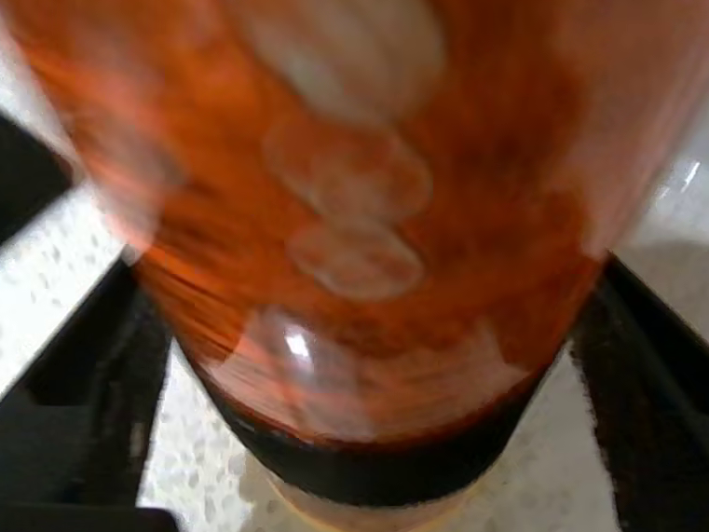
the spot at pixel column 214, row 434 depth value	151 mm
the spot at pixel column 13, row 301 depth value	172 mm
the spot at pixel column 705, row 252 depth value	167 mm
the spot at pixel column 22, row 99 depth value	228 mm
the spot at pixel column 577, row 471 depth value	146 mm
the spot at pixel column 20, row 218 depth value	190 mm
